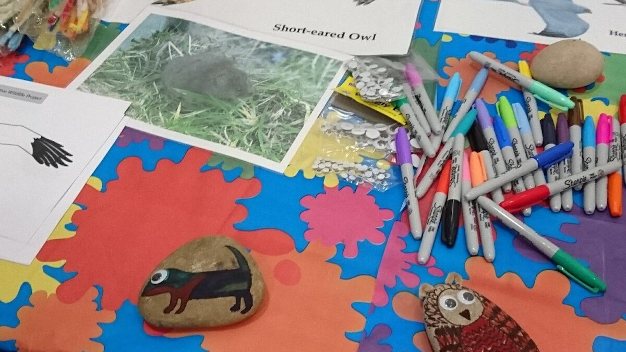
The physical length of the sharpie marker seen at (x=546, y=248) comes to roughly 4.9 inches.
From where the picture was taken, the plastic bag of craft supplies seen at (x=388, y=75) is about 30.9 inches away.
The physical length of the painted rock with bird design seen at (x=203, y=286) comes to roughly 3.8 inches.
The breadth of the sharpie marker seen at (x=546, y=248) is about 0.4 inches.
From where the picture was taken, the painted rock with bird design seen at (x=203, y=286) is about 25.0 inches away.
